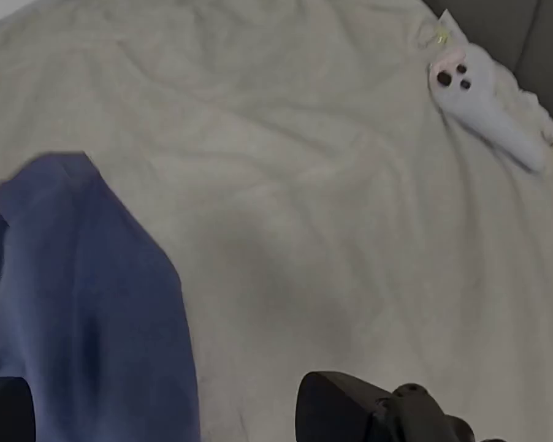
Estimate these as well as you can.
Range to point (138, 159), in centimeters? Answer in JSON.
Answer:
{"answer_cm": 22.5}
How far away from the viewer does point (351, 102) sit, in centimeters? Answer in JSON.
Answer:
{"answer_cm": 27.5}
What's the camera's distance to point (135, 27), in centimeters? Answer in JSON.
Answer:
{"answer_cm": 37.2}
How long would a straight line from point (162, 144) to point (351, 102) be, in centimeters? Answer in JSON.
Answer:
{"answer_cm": 15.5}
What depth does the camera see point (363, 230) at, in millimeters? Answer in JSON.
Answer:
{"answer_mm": 204}
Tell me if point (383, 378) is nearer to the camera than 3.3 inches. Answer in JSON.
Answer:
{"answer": false}
